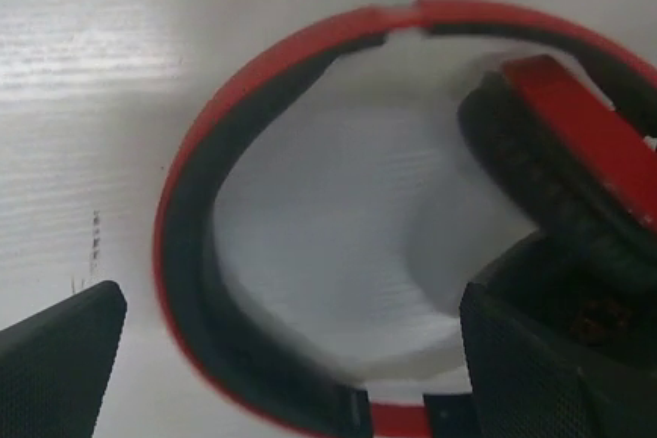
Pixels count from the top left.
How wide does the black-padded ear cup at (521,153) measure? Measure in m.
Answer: approx. 0.021 m
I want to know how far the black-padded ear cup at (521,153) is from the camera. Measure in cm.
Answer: approx. 17.5 cm
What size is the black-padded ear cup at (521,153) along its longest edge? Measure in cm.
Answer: approx. 8.1 cm
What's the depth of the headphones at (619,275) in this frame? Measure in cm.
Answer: approx. 17.8 cm
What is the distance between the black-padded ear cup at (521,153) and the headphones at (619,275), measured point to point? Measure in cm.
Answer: approx. 4.7 cm
